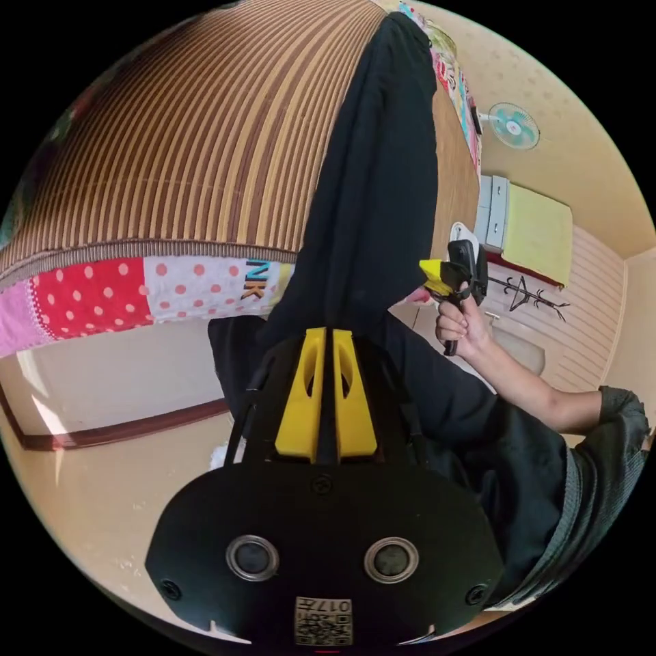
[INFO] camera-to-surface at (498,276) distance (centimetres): 177
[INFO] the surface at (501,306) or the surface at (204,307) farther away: surface at (501,306)
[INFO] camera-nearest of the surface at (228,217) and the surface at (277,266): surface at (228,217)
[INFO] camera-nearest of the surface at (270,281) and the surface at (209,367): surface at (270,281)
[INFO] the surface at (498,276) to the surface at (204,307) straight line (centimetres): 281
